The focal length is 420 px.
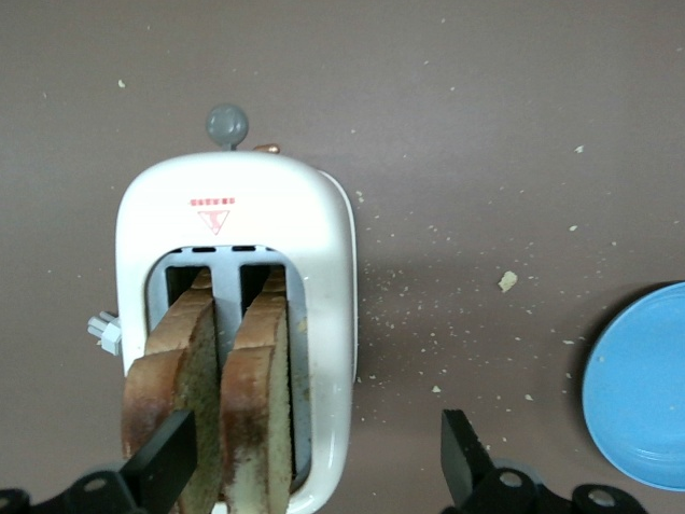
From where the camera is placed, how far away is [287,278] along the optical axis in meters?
0.23

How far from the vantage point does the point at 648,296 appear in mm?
363

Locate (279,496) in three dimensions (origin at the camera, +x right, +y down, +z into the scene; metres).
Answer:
(-0.030, 0.113, 0.196)

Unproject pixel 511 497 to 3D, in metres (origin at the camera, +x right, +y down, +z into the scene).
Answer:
(0.039, 0.056, 0.096)

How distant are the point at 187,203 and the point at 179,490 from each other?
0.14 meters

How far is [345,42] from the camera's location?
1.198 ft

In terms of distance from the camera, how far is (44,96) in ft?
1.24

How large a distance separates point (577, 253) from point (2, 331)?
0.55 meters

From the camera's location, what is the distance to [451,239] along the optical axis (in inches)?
15.04

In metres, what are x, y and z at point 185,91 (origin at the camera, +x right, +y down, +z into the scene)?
(-0.140, -0.149, 0.374)

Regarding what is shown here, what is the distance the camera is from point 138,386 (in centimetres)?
16.8

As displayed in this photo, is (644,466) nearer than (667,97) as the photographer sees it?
No

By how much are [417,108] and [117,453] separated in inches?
17.46

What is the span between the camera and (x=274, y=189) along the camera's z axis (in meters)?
0.22

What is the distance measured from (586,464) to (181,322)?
1.361 ft

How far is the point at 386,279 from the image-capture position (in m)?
0.39

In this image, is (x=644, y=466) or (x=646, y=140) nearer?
(x=646, y=140)

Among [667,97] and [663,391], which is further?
[663,391]

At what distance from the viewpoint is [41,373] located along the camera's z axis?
1.345 feet

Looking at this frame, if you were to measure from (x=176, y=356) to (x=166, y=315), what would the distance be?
34 millimetres

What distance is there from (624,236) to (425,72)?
23.3 cm
